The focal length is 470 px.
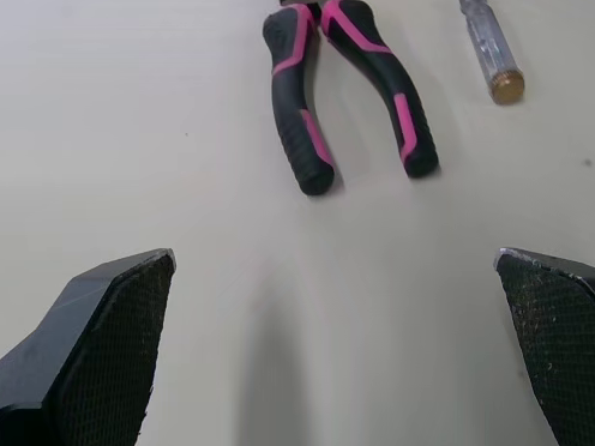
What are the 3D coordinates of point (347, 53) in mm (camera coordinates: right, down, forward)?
(21, -73, 203)

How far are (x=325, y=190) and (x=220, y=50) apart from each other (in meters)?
0.092

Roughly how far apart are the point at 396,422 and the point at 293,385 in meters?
0.030

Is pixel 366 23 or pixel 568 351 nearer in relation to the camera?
pixel 568 351

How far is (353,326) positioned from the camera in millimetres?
141

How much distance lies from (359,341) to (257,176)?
7.1 cm

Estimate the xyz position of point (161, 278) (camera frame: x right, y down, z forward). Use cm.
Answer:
(-2.7, 1.1, 9.4)

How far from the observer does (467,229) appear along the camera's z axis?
0.518ft

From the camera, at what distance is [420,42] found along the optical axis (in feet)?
0.692

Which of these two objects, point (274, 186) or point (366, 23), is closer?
point (274, 186)

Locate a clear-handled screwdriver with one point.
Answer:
[485,24]

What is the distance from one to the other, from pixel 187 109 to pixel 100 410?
0.149 m

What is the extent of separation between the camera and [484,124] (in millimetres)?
184

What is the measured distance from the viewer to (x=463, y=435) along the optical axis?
12.1 centimetres

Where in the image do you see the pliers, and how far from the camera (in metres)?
(378, 60), 0.188 metres

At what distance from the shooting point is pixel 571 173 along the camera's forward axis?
169 millimetres

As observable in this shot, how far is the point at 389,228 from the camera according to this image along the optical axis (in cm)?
16.0

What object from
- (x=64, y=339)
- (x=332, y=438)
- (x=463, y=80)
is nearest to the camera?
(x=64, y=339)

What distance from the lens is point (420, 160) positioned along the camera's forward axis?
0.167m
